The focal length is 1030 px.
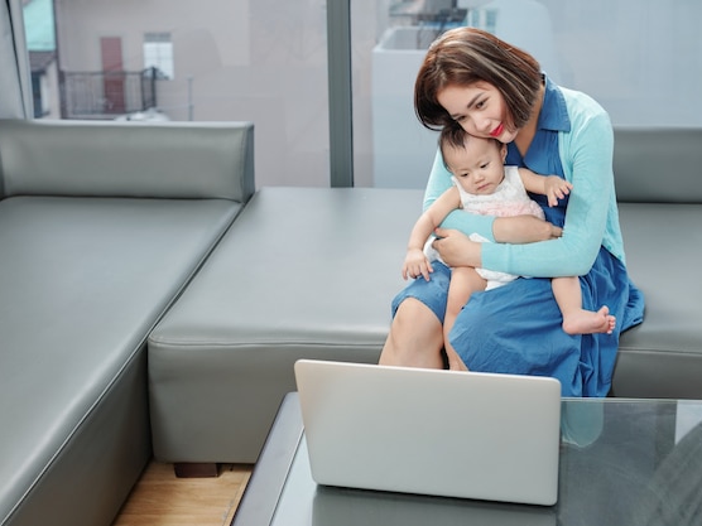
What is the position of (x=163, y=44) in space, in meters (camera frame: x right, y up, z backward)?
(-0.65, 0.76, -3.56)

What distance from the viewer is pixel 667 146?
9.69 ft

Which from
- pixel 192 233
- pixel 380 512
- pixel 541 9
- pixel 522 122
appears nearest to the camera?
pixel 380 512

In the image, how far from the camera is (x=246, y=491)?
1.50 m

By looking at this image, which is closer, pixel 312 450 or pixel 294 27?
pixel 312 450

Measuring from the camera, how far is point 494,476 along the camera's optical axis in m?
1.41

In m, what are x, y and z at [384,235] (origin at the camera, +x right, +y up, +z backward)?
(0.09, 0.08, -2.77)

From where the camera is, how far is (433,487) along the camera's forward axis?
143cm

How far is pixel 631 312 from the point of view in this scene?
6.97 ft

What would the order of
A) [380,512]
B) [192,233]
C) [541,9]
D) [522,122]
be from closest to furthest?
1. [380,512]
2. [522,122]
3. [192,233]
4. [541,9]

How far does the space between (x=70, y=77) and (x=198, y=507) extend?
6.63ft

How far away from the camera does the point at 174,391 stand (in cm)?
221

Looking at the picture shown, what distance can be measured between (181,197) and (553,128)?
4.77 feet

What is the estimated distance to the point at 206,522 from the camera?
2.11 meters

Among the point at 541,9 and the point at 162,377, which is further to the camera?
the point at 541,9

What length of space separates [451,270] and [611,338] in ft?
1.13

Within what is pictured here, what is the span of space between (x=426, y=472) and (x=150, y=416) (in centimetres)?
99

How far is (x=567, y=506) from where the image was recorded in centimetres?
142

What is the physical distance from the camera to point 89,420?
186cm

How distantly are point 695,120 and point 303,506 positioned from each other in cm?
237

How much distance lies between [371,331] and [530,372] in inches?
15.2

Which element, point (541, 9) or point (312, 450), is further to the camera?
point (541, 9)

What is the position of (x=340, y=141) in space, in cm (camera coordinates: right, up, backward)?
(-4, 41, -349)
